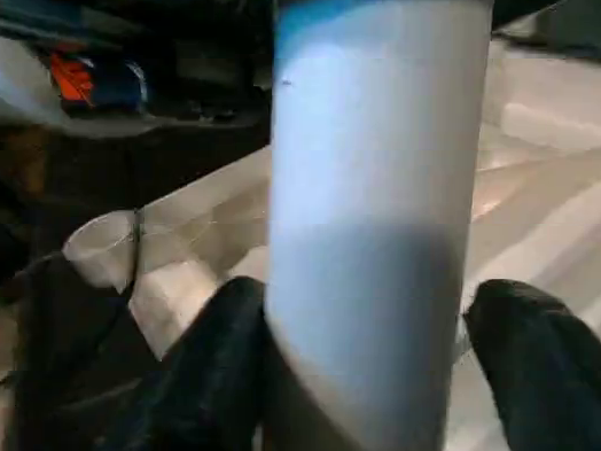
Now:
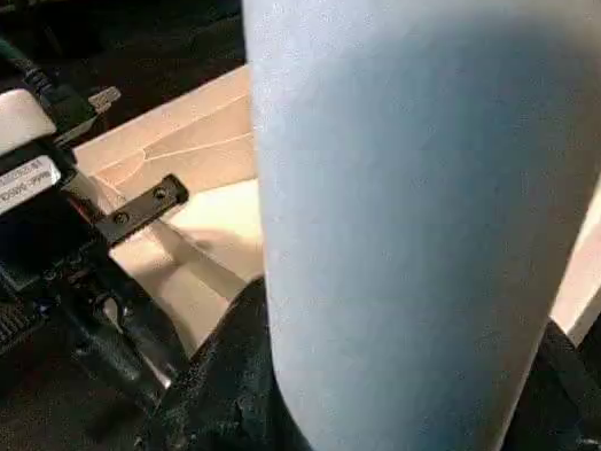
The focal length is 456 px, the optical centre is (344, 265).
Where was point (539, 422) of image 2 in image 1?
on the gripper
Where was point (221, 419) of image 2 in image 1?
on the gripper
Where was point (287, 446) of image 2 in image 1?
on the gripper
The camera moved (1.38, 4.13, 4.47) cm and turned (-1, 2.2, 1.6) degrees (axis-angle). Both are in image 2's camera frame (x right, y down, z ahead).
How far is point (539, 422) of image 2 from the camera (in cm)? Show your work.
In image 1: it moves with the camera, so can't triangulate
Depth by eye ≈ 6.9 cm
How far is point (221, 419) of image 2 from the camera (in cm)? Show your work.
In image 1: it moves with the camera, so can't triangulate
Depth by eye ≈ 6.0 cm
